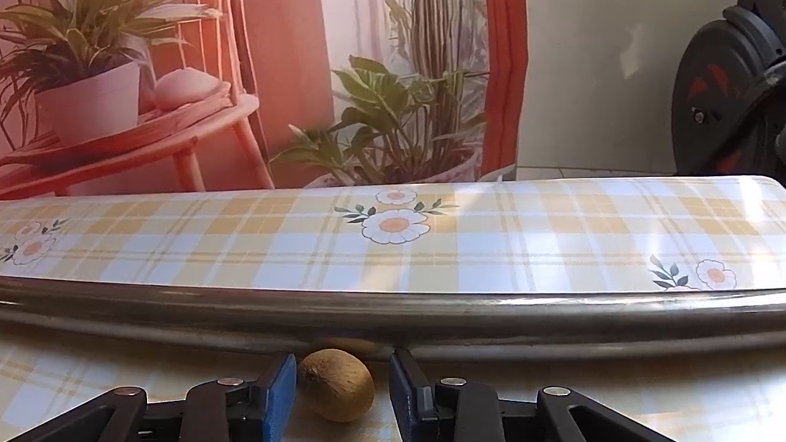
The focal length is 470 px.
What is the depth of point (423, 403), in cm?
9.8
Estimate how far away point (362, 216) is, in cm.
28.4
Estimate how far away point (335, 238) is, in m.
0.27
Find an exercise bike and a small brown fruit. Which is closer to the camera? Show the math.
Exercise bike: pixel (721, 125), depth ≈ 71.9 cm
Small brown fruit: pixel (337, 386), depth ≈ 15.9 cm
Depths: 15.9 < 71.9
Closer to the camera: small brown fruit
